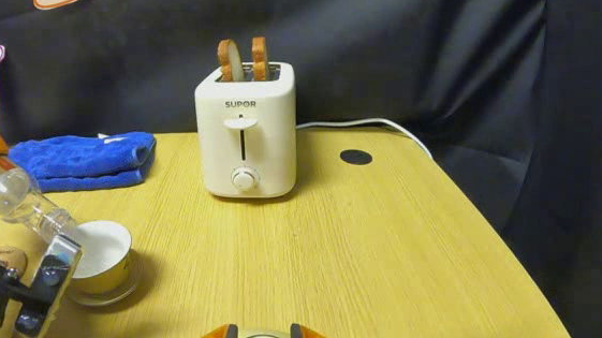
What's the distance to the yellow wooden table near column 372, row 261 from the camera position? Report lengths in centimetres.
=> It's about 34.0 centimetres away.
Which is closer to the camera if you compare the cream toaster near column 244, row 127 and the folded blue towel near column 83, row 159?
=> Going with the cream toaster.
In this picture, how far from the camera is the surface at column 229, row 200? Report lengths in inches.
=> The camera is 17.9 inches from the surface at column 229, row 200.
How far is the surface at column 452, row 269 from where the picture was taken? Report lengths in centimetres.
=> It's roughly 32.2 centimetres from the lens.
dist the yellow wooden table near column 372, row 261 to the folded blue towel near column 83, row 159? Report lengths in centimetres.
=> Estimated: 48.7 centimetres.
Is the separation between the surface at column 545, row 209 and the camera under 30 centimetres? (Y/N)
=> N
